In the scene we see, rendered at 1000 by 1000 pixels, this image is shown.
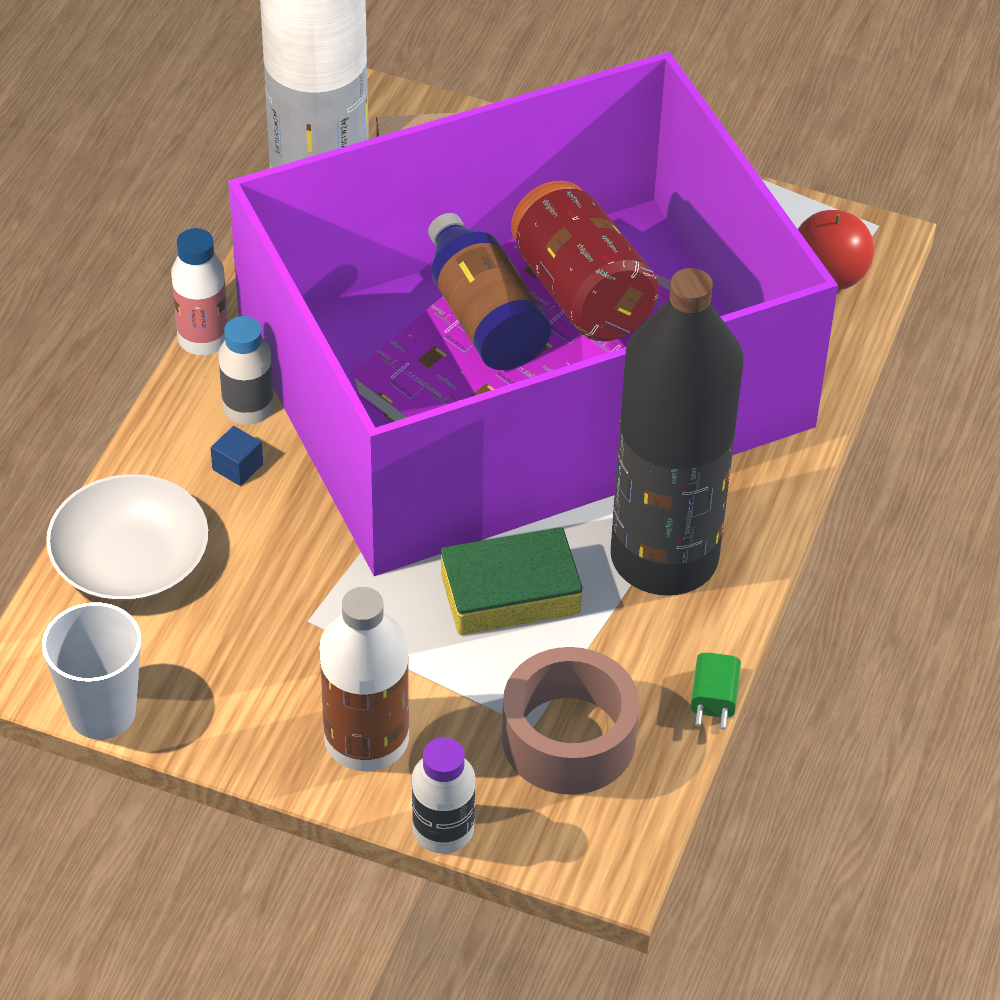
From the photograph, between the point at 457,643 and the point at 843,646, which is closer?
the point at 457,643

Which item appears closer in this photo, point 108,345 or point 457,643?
point 457,643

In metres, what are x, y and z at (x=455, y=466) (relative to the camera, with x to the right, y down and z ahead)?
(-0.035, -0.026, 2.236)

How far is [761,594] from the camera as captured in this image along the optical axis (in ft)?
7.521

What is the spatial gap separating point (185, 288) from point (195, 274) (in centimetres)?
1.6

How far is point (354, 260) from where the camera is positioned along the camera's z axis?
246.2cm

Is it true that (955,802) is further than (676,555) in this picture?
Yes

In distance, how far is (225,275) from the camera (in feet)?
8.224

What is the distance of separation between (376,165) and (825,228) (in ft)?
1.285

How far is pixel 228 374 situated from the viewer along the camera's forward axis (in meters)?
2.355

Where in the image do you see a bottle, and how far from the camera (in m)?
[364,684], 2.092 m

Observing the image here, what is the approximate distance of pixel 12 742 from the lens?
333.5 centimetres

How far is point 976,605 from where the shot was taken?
3.489 m

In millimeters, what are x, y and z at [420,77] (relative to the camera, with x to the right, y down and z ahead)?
(-113, -598, 4076)

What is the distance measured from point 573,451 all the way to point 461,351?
0.529 feet

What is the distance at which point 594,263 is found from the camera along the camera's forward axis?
7.549ft

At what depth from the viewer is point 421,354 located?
239.5cm

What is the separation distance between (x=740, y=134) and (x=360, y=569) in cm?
185.8
